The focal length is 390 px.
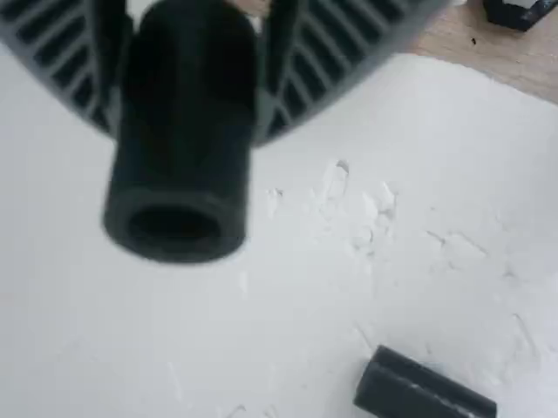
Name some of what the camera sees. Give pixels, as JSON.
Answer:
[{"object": "sleeve", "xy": [179, 174]}]

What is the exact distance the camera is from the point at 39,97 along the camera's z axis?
0.224 m
